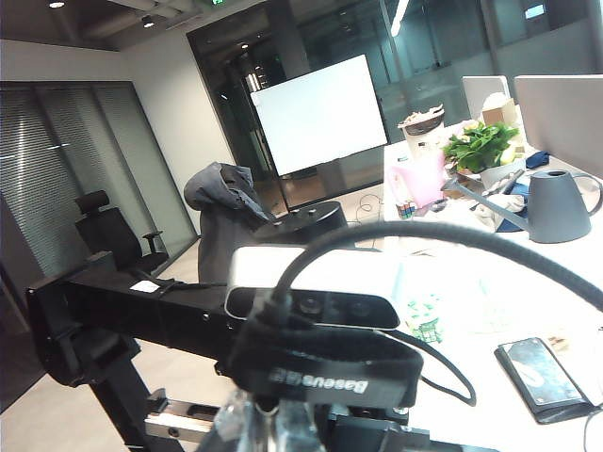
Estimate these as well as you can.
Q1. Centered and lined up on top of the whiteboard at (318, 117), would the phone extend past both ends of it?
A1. No.

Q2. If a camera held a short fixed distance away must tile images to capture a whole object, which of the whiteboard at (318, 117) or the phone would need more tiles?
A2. The whiteboard.

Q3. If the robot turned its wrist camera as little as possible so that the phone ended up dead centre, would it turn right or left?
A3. Right.

